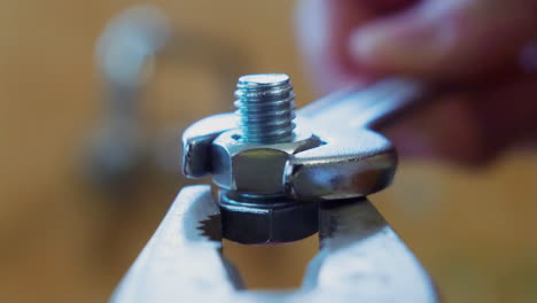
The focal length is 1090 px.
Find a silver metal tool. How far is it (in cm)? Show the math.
Position in the image: (292, 156)
Edge pixels: (186, 175), (422, 90)
Apparent size = sqrt((422 - 186)^2 + (175 - 90)^2) = 251 px
Physical size: about 3.7 cm
Depth = focal length * physical size / apparent size = 1090 * 3.7 / 251 = 16.1 cm
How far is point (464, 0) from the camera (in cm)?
24.5
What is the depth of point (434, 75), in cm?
24.2
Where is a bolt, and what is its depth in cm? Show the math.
Position in the image: (265, 108)
Edge pixels: (261, 74), (271, 142)
Apparent size = sqrt((271 - 261)^2 + (142 - 74)^2) = 69 px
Physical size: about 1.1 cm
Depth = focal length * physical size / apparent size = 1090 * 1.1 / 69 = 17.4 cm
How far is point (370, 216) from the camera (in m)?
0.158
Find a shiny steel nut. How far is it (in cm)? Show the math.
Position in the image: (255, 162)
Edge pixels: (212, 171), (320, 144)
Apparent size = sqrt((320 - 212)^2 + (171 - 144)^2) = 111 px
Physical size: about 1.6 cm
Depth = focal length * physical size / apparent size = 1090 * 1.6 / 111 = 15.7 cm
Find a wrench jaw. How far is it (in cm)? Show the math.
Position in the image: (342, 168)
Edge pixels: (285, 181), (396, 154)
Apparent size = sqrt((396 - 285)^2 + (181 - 154)^2) = 114 px
Physical size: about 1.7 cm
Depth = focal length * physical size / apparent size = 1090 * 1.7 / 114 = 16.3 cm
